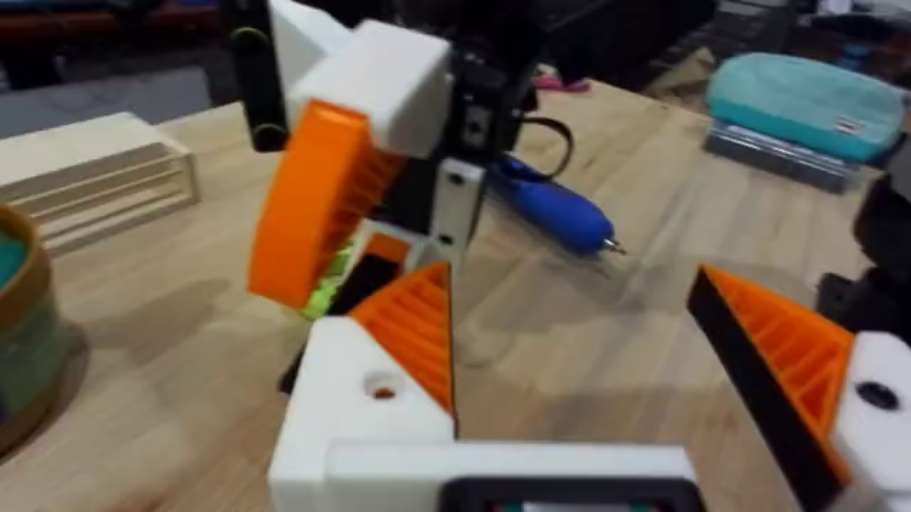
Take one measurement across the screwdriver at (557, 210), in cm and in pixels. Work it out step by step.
Physical span ≈ 4.6 cm
Opposite edges: (543, 230), (571, 191)
Span in the image = √((571 - 543)² + (230 - 191)²) = 48 px
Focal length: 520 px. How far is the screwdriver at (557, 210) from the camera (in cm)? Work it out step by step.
Distance = focal length · physical span / span in the image = 520 · 4.6 / 48 = 49.8 cm
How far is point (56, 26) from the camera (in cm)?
113.6
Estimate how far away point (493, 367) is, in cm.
37.4
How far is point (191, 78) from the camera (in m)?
1.44
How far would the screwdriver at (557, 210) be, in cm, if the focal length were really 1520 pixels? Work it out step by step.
Distance = focal length · physical span / span in the image = 1520 · 4.6 / 48 = 145.7 cm
